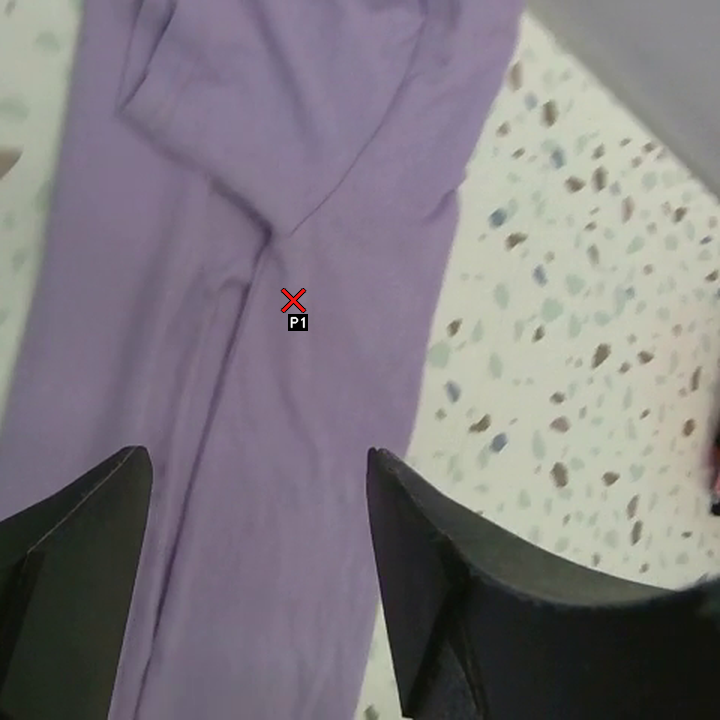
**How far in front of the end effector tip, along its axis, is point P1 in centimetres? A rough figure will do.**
17 centimetres.

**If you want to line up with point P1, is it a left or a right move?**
Right.

